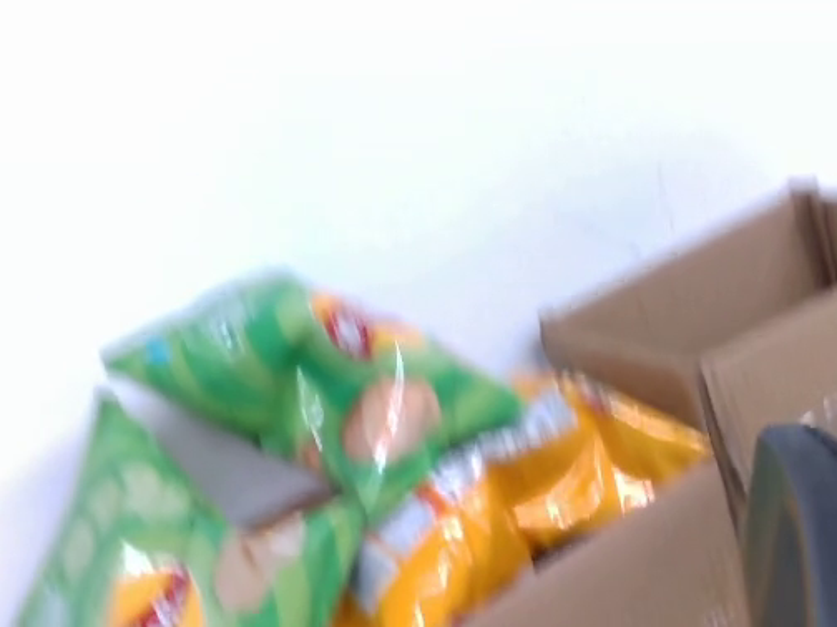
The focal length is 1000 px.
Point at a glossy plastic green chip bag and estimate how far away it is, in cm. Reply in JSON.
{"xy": [341, 390], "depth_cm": 50.3}
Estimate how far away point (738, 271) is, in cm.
75.0
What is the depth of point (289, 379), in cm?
51.8
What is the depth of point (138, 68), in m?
0.572
